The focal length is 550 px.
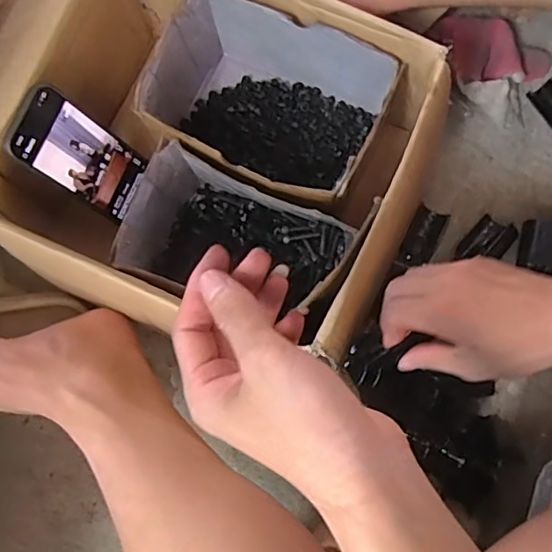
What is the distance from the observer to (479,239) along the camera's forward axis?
55.2cm

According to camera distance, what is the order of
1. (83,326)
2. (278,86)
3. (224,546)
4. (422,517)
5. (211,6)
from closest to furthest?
(422,517)
(224,546)
(83,326)
(211,6)
(278,86)

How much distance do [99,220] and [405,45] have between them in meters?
0.326

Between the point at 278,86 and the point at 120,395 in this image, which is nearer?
the point at 120,395

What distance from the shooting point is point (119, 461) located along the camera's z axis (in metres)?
0.405

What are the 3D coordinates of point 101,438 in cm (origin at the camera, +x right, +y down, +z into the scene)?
(-13.4, 12.5, 42.0)

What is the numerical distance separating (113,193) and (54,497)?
29.9 cm

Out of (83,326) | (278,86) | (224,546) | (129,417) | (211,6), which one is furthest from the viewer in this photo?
(278,86)

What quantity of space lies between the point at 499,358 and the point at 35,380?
349 millimetres

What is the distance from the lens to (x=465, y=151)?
1.921 feet

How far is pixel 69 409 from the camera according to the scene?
1.418ft

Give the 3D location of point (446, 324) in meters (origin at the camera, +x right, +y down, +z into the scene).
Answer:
(0.117, 0.034, 0.376)

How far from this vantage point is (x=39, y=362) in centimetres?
44.0

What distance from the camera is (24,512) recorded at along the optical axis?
1.713 feet

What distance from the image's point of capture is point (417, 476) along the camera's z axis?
250 millimetres

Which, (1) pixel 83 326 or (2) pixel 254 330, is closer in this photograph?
(2) pixel 254 330

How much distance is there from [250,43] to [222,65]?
4.8 cm

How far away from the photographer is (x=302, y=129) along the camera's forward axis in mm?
579

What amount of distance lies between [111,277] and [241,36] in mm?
297

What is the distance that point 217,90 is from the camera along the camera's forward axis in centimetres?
60.4

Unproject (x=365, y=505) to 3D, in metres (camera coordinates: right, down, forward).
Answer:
(0.037, 0.095, 0.223)

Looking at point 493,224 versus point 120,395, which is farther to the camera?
point 493,224

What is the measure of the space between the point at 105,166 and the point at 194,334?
1.008 ft
